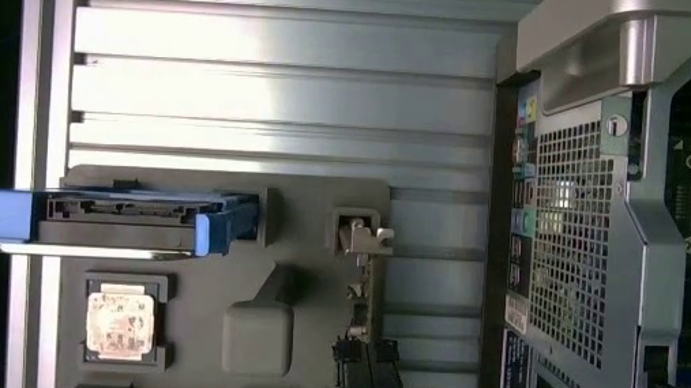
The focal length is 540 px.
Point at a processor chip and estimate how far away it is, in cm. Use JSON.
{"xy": [120, 316], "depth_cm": 34.8}
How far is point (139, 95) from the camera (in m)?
0.367
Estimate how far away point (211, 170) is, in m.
0.366
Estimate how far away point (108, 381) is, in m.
0.362
